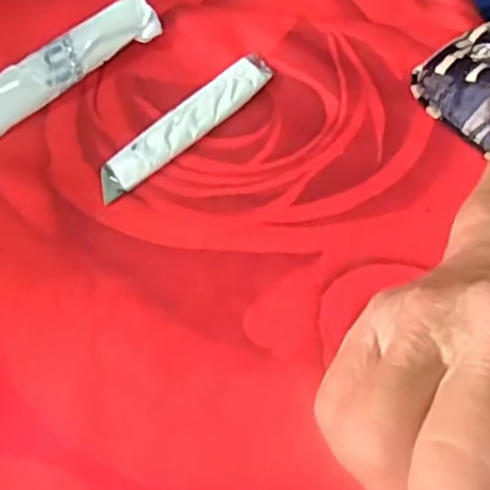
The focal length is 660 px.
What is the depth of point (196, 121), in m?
0.333
